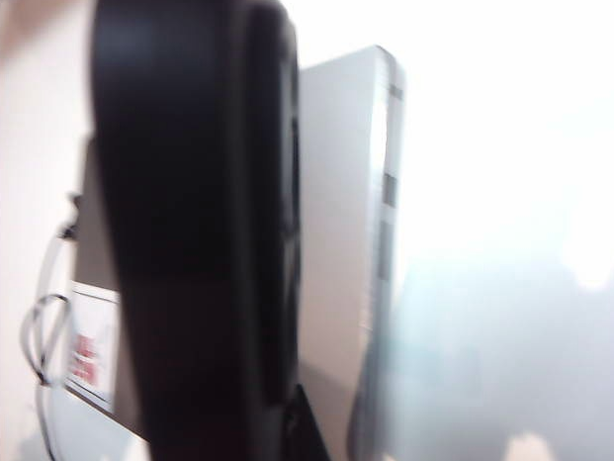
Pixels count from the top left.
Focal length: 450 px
1. For this photo, is point (106,391) or point (432,422) closer to the camera?
point (432,422)
2. What's the z-distance of point (453,287) from the camera (cm)?
17.9
3. Depth to point (401,82), please. (in cm)
20.3
4. How far from point (570,295) is point (401,82) (cm)?
11.3
5. How much distance lies between point (453,287) and point (34,270), point to point (cm)?
53.1
6. How far is point (432,422) away from point (396,402) (cm)?
1.8
7. From where this photo was taken, how far away is point (396,402) (cm)?
19.4
